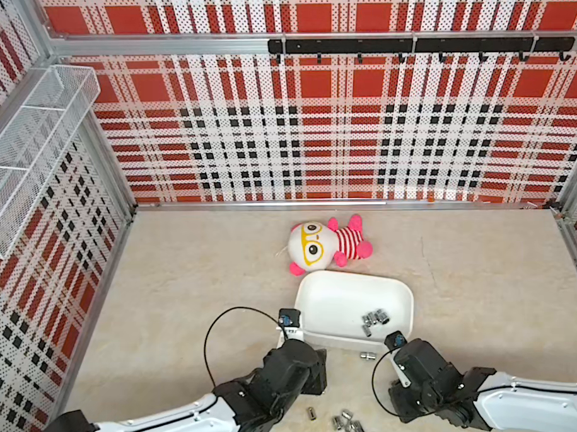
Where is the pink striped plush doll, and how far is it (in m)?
(313, 245), 1.054 m
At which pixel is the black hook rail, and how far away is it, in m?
(316, 47), 0.898 m
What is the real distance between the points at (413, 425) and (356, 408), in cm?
11.0
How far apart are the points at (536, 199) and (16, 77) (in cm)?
122.7
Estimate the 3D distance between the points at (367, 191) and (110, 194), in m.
0.677
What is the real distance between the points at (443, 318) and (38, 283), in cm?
83.4
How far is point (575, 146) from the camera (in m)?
1.138
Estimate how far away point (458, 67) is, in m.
0.989
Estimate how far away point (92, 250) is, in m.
1.114
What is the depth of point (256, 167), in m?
1.213
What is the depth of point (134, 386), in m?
0.924
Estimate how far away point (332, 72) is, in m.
0.990
